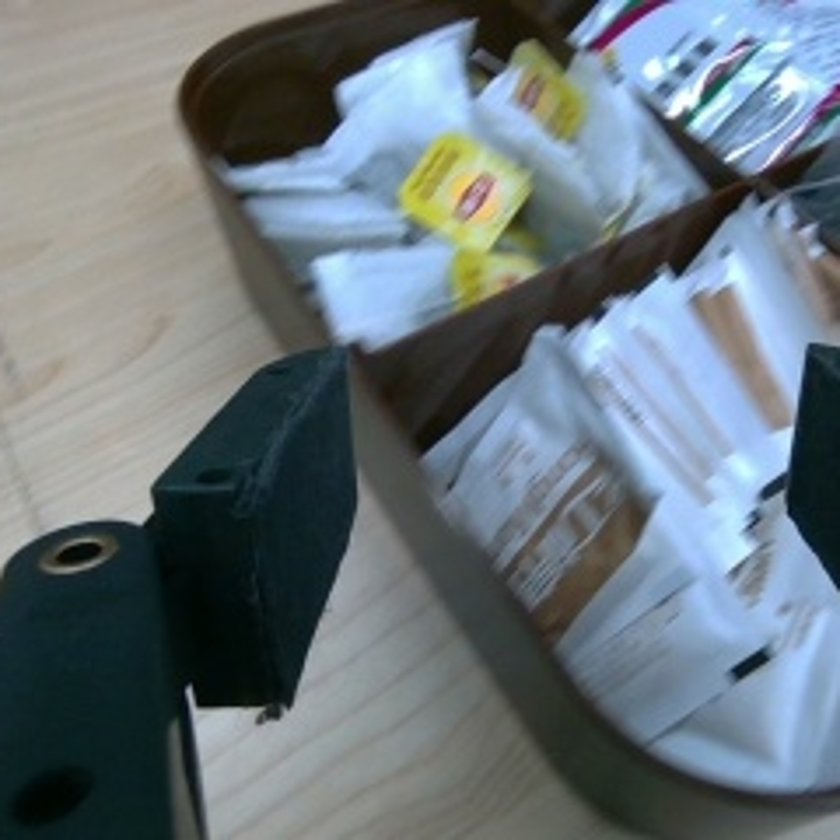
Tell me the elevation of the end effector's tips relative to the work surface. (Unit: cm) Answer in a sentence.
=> The tips are 9.8 centimeters up.
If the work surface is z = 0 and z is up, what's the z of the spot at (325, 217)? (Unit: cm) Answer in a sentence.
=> It's 4.9 centimeters up.
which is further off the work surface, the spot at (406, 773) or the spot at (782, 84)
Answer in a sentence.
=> The spot at (782, 84) is higher.
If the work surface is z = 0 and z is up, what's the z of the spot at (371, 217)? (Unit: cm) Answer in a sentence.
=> It's 4.7 centimeters up.
